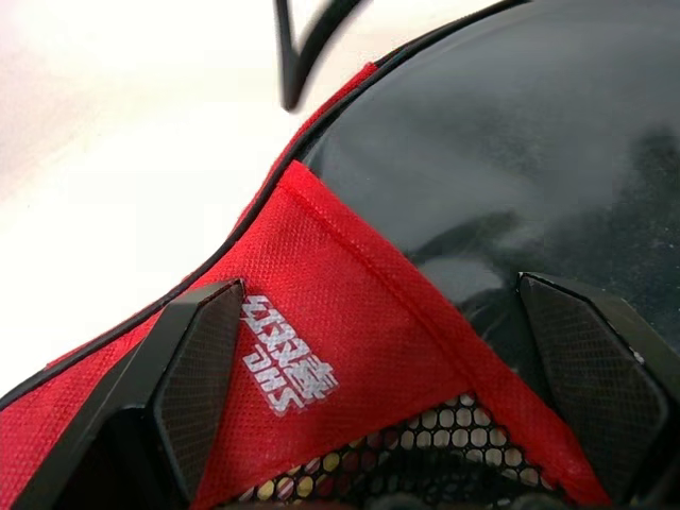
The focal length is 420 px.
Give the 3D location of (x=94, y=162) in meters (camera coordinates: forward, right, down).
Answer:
(0.174, -0.101, -0.039)

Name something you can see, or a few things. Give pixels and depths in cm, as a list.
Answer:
- red panel (351, 309): 9.8 cm

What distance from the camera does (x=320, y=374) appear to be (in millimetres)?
92

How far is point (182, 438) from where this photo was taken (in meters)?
0.067

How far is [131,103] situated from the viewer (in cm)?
18.9

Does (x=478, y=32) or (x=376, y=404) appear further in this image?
(x=478, y=32)

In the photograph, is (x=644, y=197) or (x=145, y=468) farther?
(x=644, y=197)

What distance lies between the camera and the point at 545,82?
0.119 meters

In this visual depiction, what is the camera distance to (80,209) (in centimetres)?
16.2

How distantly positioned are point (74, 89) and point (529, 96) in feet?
0.659

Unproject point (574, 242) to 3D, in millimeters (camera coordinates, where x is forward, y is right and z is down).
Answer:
(102, 58, -3)

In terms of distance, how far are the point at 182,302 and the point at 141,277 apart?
0.069 metres

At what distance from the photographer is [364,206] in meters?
0.114

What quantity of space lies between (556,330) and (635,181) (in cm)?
5.1

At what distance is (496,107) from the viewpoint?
0.387 feet

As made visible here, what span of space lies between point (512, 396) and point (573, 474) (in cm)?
1.6

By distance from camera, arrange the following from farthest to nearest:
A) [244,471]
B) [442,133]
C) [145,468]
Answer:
[442,133], [244,471], [145,468]

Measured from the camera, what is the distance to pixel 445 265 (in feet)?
0.343
